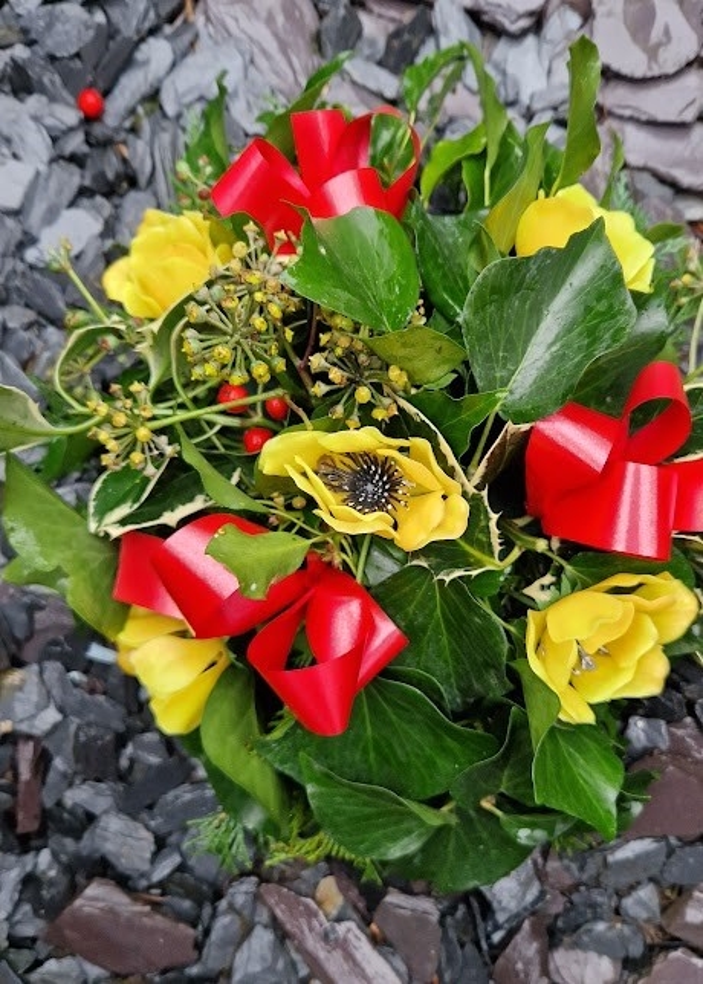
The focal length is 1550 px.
Looking at the anemone dark center located at 364,480 and the dark slate shard located at 116,926, the camera sits closer to the anemone dark center.
Physically, out of the anemone dark center located at 364,480 and the dark slate shard located at 116,926, the larger is the dark slate shard.
The real-world distance between the dark slate shard located at 116,926 and the yellow flower located at 372,483 is approximately 9.6 in.
